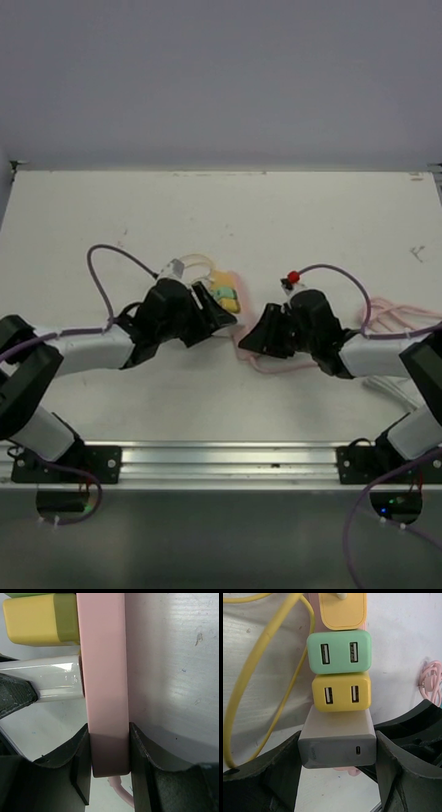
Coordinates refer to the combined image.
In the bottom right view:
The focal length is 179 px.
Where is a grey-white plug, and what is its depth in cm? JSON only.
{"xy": [337, 739], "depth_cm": 11.8}
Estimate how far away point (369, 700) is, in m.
0.122
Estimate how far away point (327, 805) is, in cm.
24.1
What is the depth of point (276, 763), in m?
0.084
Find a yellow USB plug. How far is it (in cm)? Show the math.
Location: (341, 692)
Edge pixels: (313, 694), (370, 690)
Size in the image = √((370 − 313)² + (694 − 690)²) = 57 px
True size ≈ 3.9 cm
Distance = focal length × true size / size in the image = 179 × 3.9 / 57 = 12.2 cm
